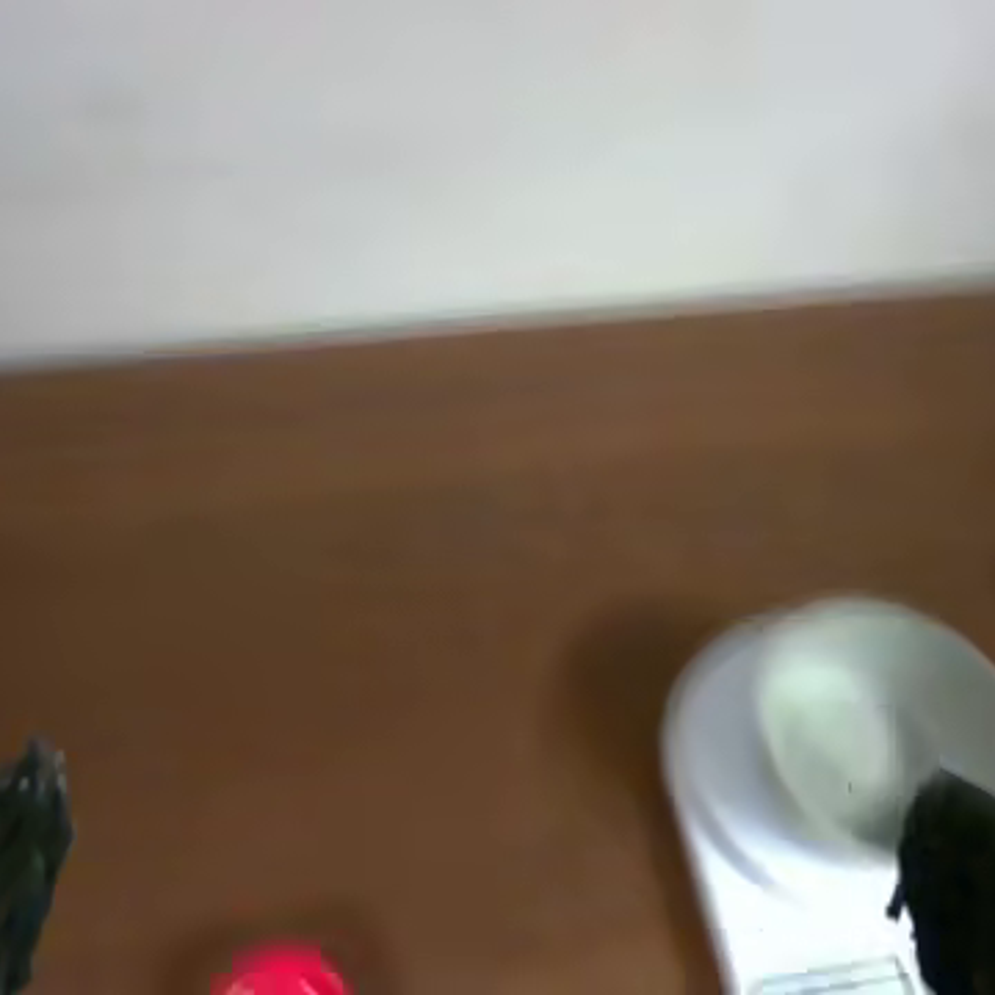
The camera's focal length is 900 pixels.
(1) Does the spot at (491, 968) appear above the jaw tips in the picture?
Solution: no
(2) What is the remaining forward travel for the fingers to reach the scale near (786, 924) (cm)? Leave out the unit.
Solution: 19.6
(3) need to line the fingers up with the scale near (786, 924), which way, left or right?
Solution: right
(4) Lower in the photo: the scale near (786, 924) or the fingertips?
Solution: the scale near (786, 924)
